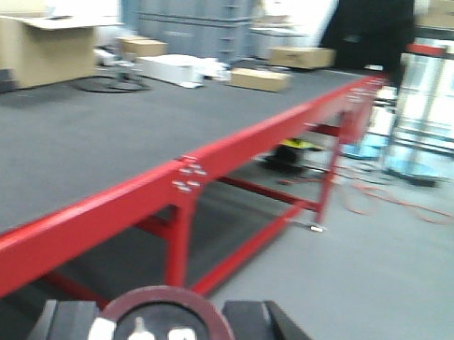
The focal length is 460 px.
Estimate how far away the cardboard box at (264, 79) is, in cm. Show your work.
Physical size ≈ 22.4 cm
Edge pixels: (231, 75), (288, 83)
Size in pixels = sqrt((288 - 231)^2 + (83 - 75)^2) = 58 px
Depth = focal length * physical size / size in pixels = 460 * 22.4 / 58 = 177.7 cm
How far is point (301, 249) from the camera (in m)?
3.18
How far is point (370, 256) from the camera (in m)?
3.13
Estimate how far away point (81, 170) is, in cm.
94.1
